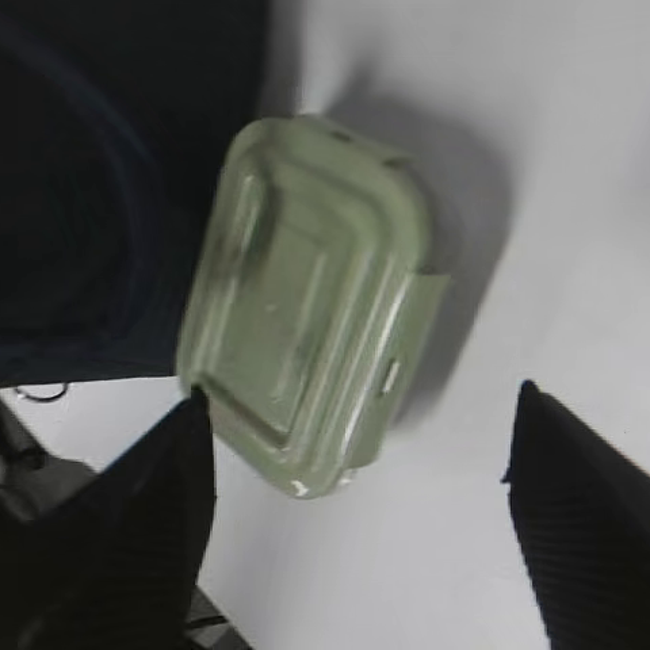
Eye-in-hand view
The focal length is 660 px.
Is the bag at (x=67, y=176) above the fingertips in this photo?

Yes

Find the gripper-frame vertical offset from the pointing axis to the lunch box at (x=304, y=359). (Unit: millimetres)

Down: 53 millimetres

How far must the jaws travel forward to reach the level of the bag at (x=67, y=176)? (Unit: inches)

Roughly 5.6 inches

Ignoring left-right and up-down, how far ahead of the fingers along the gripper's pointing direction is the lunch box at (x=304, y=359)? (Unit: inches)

Roughly 4.8 inches

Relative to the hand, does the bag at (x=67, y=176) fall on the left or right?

Left

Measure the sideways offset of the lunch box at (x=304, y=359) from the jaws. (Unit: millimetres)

Left: 20 millimetres

